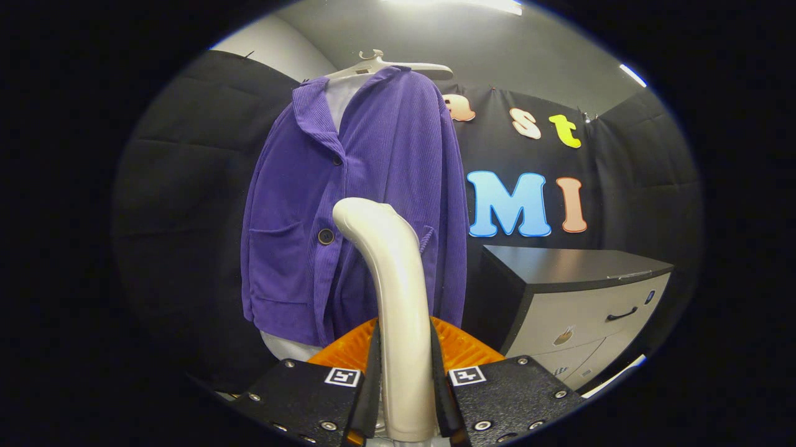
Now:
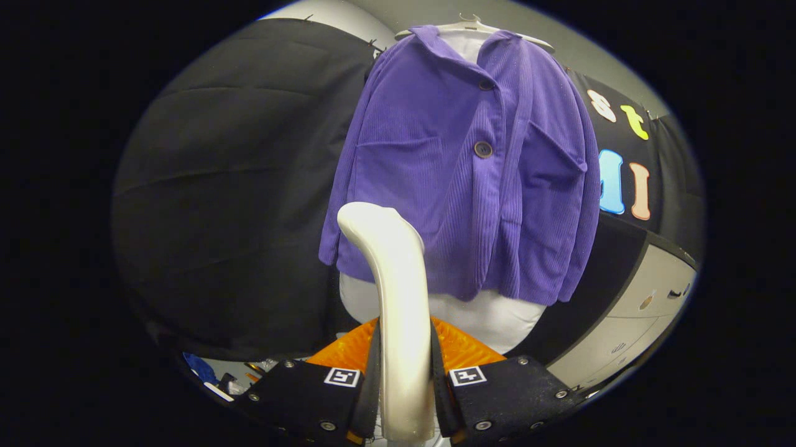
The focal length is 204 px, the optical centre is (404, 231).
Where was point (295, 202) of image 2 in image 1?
[231, 260]
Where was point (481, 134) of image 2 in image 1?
[323, 222]
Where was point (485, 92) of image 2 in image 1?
[337, 167]
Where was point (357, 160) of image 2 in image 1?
[251, 243]
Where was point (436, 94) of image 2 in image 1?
[299, 177]
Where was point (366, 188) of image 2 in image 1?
[259, 267]
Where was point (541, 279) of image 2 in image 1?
hidden
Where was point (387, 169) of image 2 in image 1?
[268, 252]
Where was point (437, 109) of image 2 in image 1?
[299, 194]
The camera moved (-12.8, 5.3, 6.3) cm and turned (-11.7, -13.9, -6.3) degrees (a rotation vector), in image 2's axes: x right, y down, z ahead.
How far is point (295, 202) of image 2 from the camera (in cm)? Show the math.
Match in image 1: (231, 260)
Lens distortion: too large to triangulate
Depth ≈ 72.5 cm
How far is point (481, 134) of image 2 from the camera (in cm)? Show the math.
Match in image 1: (323, 222)
Lens distortion: too large to triangulate
Depth ≈ 20.3 cm
